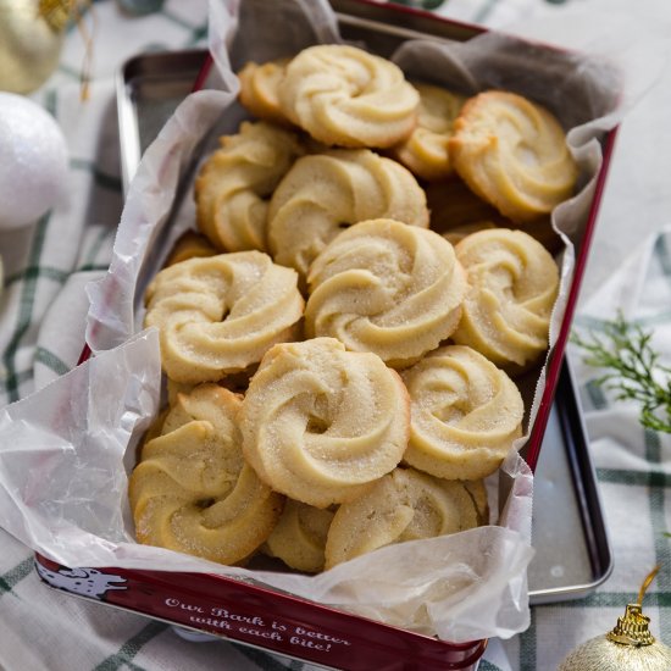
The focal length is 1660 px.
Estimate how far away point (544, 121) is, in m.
0.593
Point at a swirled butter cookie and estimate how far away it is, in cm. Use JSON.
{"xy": [201, 483], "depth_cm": 51.1}
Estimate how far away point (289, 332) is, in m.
0.533
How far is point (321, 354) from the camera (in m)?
0.510
